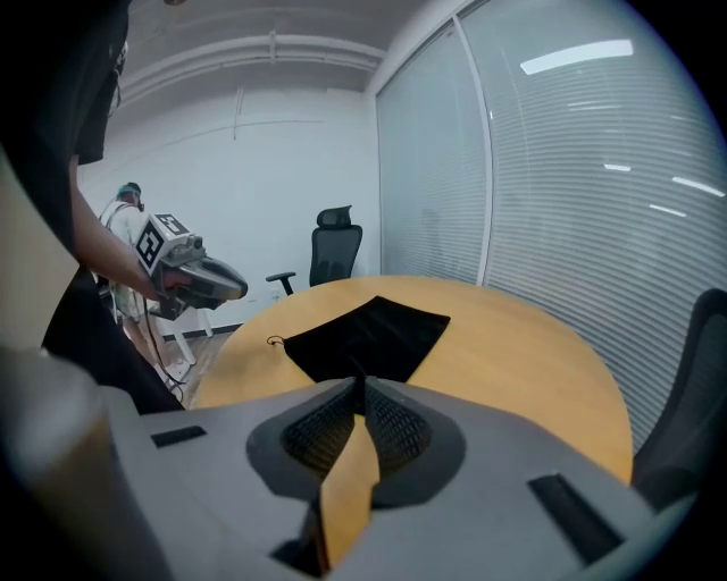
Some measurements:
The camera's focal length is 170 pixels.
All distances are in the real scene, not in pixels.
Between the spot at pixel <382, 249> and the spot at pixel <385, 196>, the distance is 49.4 cm.
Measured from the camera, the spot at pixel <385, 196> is 140.5 cm away.
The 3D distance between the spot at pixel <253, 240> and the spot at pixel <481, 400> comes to 183.3 cm.
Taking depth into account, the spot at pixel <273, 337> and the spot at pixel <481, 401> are 42.2 cm apart.
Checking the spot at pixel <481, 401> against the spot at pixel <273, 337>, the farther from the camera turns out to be the spot at pixel <273, 337>.
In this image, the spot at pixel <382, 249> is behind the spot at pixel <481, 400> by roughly 145.1 cm.
